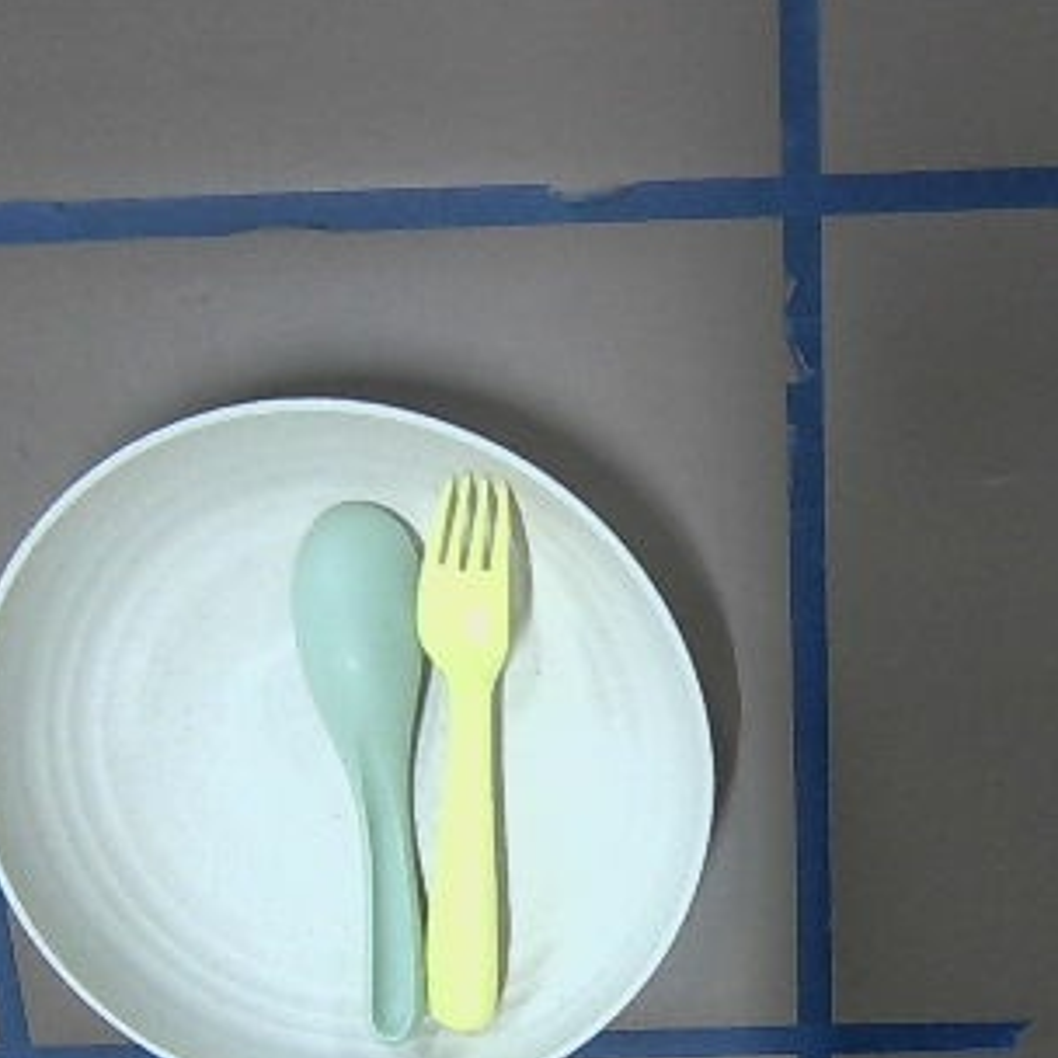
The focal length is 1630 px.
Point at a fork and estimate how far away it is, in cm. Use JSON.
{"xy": [468, 551], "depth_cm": 42.6}
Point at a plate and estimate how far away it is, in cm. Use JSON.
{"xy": [158, 784], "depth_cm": 45.8}
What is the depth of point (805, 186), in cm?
41.1
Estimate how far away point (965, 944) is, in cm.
47.5
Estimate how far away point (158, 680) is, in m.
0.449
